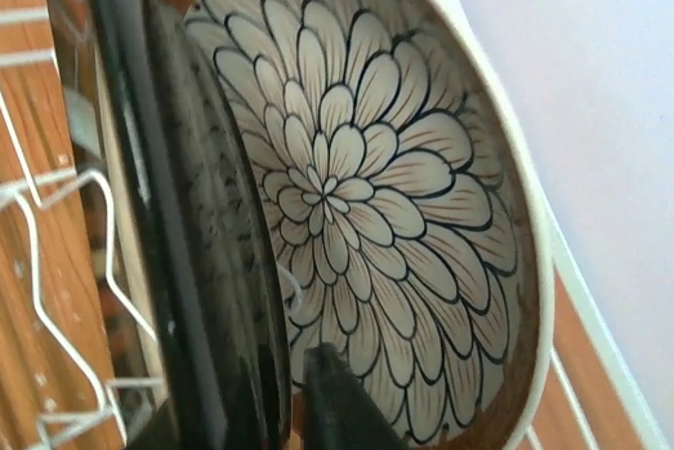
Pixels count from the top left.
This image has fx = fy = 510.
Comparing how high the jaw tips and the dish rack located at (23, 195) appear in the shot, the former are lower.
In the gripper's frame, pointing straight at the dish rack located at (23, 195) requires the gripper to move down.
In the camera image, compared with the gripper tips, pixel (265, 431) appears lower.
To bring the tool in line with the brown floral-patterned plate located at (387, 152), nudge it right.
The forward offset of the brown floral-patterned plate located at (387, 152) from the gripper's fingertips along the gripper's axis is 3.1 inches.
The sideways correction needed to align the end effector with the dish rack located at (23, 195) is 4.9 inches to the left.
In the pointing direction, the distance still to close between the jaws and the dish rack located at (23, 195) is 5.8 inches.
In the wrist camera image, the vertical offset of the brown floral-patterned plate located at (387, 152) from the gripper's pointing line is 0.4 inches up.
